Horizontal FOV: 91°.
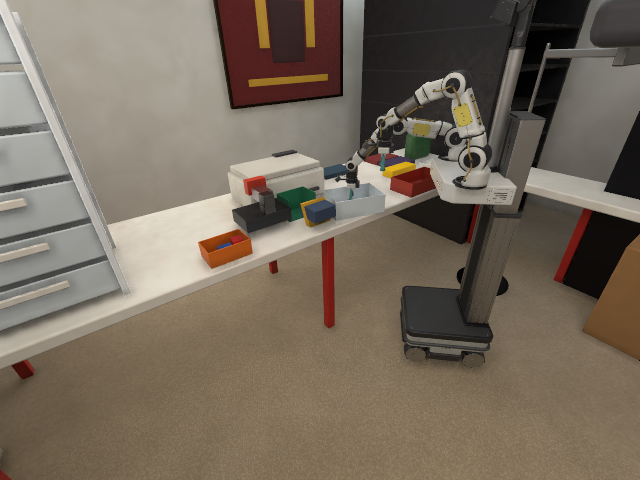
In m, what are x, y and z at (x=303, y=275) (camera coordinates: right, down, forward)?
(-0.133, 0.287, 2.556)

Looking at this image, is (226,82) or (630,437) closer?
(630,437)

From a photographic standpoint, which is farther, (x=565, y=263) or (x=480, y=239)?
(x=565, y=263)

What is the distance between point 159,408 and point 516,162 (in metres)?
2.022

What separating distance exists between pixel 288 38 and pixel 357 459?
3.243 m

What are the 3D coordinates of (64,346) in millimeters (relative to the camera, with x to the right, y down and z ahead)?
(-1606, 669, 1990)

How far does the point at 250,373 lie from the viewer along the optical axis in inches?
70.00

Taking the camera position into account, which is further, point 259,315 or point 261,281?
point 261,281

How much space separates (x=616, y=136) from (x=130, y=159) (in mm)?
4232

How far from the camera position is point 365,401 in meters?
1.614

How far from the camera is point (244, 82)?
9.361 ft

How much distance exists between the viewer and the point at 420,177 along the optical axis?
2.256 meters

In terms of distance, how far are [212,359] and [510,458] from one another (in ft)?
5.118

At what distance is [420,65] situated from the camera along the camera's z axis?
2.645m

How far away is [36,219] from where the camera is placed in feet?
3.302

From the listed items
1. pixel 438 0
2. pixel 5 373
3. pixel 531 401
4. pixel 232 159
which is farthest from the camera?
pixel 232 159

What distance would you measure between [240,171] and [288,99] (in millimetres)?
1662

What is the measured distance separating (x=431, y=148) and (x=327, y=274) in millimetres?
1700

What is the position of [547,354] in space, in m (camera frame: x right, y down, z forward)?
(1.312, 0.661, 1.826)

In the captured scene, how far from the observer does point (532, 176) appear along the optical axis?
88.62 inches

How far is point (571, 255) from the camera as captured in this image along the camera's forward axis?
2250 mm

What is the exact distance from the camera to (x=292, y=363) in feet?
5.994

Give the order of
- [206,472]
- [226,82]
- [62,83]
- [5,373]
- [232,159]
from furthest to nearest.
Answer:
[232,159] → [226,82] → [62,83] → [5,373] → [206,472]
